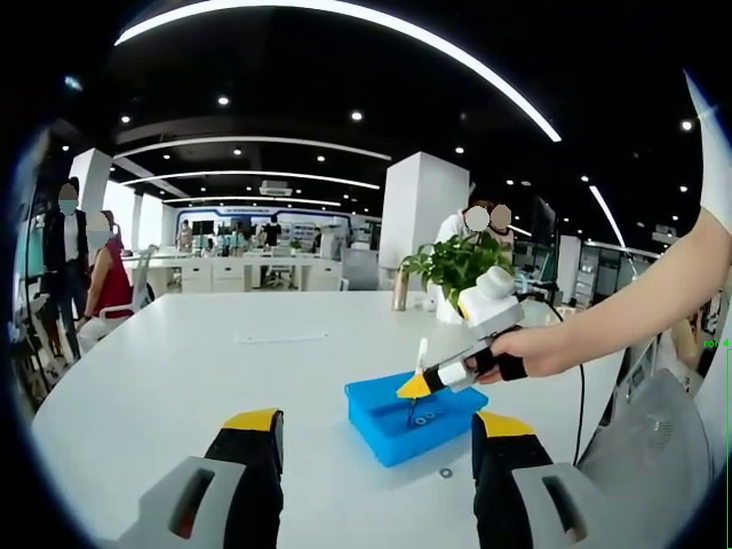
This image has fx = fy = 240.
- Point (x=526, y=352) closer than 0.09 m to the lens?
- No
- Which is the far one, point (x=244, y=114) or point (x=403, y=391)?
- Point (x=244, y=114)
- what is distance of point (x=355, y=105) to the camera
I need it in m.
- 2.078 m
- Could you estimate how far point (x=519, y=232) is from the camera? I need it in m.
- 4.863 m
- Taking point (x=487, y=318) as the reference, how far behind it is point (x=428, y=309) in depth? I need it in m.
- 0.730 m
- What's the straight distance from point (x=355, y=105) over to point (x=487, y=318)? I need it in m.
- 2.866 m
